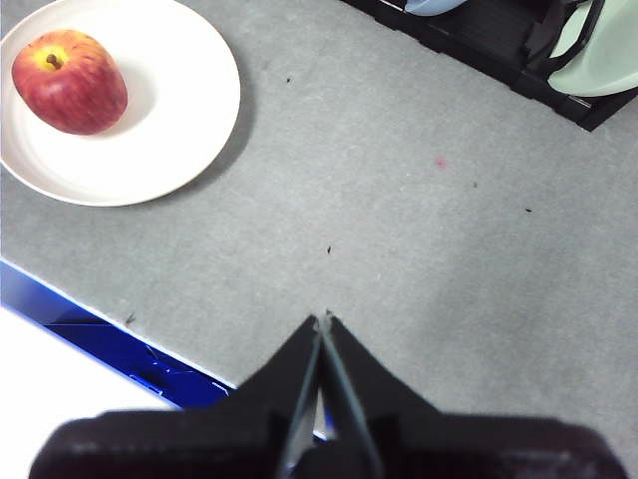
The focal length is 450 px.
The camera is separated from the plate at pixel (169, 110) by thirty-nine centimetres.
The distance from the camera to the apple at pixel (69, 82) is thirty-one centimetres.
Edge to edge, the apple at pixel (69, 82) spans seven centimetres.
